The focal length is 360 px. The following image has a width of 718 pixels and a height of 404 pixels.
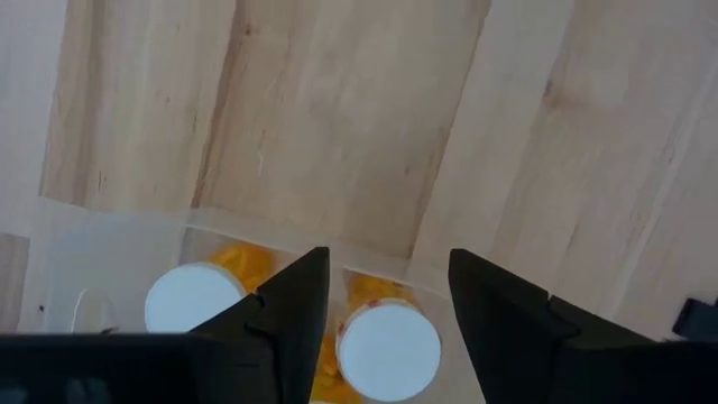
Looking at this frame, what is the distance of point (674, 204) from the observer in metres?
0.223

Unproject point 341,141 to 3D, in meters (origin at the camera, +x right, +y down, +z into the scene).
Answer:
(-0.012, -0.038, 0.216)

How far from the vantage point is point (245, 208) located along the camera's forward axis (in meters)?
0.222

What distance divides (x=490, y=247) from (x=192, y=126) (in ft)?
0.641

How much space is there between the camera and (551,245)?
0.742 feet

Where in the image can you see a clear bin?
(112, 242)

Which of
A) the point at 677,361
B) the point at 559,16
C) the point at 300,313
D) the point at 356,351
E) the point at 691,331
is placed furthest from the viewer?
the point at 691,331

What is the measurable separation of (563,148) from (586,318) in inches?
7.12

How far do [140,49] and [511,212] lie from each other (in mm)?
239

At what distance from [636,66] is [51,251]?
373mm

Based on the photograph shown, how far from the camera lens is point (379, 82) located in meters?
0.211

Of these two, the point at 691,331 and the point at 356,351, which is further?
the point at 691,331

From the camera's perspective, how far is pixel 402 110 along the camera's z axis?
21.4 centimetres

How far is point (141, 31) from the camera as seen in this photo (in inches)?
8.12

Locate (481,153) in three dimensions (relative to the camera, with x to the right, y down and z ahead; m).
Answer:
(0.072, -0.031, 0.217)

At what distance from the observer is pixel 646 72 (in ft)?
0.691

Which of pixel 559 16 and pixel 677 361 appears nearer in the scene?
pixel 677 361

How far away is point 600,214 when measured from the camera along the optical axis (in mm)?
224
